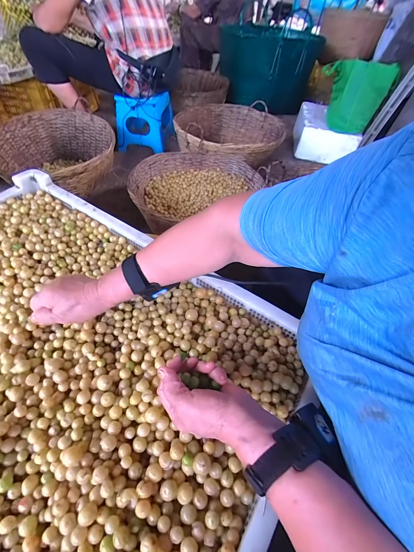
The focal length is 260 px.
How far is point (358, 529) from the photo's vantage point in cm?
19.7

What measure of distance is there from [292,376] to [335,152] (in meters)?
1.37

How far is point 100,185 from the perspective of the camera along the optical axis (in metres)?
1.20

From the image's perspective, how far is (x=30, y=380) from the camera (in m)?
0.38

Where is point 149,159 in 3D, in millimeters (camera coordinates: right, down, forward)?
(-228, -462, 1036)

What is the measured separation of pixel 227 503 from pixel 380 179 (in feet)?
1.23

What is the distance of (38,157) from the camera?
1.21 meters

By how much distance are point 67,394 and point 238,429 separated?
0.27m

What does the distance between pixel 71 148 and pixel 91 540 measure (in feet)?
4.64

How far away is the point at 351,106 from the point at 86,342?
152.1 centimetres

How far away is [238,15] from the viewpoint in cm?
153.4

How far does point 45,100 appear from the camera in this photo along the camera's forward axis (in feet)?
4.09

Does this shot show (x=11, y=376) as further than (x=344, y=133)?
No

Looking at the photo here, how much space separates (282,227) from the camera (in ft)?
0.89

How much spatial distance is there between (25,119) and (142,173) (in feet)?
1.94

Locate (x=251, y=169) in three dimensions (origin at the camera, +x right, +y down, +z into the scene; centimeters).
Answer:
(18.0, -42.9, 105.2)

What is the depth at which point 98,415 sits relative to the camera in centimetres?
35.6

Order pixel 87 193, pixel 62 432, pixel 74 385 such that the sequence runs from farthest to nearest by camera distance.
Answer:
1. pixel 87 193
2. pixel 74 385
3. pixel 62 432

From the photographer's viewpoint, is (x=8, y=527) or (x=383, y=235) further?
(x=8, y=527)

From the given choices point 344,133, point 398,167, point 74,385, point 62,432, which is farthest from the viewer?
point 344,133

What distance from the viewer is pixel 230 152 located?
108.1cm

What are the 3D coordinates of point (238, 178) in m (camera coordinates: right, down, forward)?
(0.135, -0.409, 1.101)

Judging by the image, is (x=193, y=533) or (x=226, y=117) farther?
(x=226, y=117)
